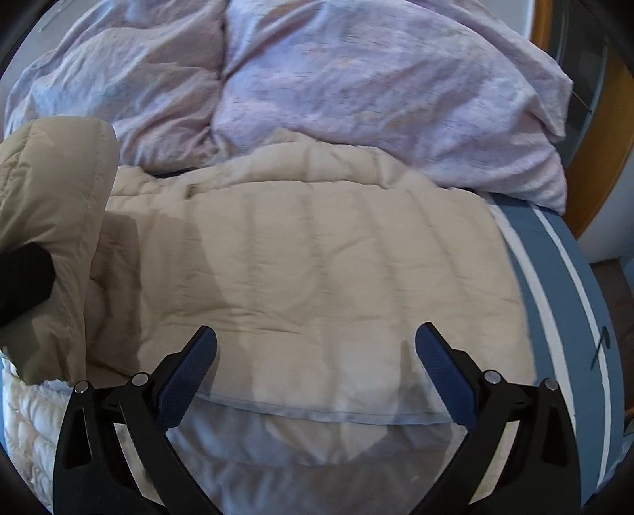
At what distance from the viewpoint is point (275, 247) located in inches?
6.79

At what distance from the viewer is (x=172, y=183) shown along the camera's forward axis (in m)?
0.221

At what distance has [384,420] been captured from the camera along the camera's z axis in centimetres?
10.7

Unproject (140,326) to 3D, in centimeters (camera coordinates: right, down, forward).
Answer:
(-10.5, 4.1, 11.5)

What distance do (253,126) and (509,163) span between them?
1.058ft

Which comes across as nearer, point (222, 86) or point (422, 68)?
point (422, 68)

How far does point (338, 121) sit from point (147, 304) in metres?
0.239

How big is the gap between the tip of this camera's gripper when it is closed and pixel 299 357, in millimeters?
23

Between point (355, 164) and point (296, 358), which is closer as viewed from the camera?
point (296, 358)

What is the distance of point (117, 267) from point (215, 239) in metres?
0.077

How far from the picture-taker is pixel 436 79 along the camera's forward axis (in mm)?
177

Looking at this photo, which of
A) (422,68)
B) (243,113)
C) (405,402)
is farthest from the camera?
(243,113)

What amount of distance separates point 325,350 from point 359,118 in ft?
0.727

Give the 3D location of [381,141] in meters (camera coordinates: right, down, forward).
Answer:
(0.072, -0.127, 0.239)

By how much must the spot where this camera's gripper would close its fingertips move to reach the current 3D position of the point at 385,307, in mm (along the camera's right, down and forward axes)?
(43, -5, 20)

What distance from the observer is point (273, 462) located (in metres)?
0.090

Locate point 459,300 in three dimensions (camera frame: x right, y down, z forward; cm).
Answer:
(9.7, 3.0, 14.4)

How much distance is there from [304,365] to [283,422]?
0.036 meters

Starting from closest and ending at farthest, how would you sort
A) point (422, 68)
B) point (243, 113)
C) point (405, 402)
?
point (405, 402) → point (422, 68) → point (243, 113)

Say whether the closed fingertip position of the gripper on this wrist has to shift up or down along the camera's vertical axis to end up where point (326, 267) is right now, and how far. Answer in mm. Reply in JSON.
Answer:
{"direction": "up", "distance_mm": 30}

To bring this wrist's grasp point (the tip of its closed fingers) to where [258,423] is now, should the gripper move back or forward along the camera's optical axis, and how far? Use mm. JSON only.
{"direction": "back", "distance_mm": 24}

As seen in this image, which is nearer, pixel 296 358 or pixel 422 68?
pixel 296 358

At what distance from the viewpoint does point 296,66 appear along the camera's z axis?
0.646 feet

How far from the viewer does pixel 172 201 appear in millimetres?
195

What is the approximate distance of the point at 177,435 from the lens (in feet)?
0.306

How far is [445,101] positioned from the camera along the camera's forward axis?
7.62 inches

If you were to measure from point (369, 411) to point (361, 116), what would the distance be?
256mm
